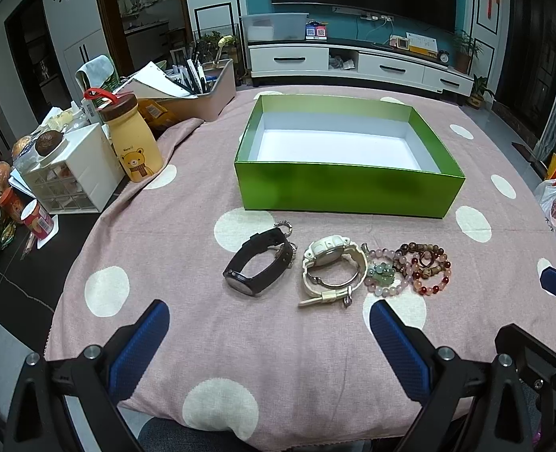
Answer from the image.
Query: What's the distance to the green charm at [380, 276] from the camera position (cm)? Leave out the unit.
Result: 22.7
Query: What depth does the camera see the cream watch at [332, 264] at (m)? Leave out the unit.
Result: 0.253
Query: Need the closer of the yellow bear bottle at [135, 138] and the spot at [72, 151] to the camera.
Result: spot at [72, 151]
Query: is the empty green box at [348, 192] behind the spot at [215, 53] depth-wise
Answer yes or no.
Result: No.
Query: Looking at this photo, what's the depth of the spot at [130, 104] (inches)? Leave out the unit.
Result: 11.0
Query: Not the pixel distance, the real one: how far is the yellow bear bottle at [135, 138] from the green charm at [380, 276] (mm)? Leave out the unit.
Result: 380
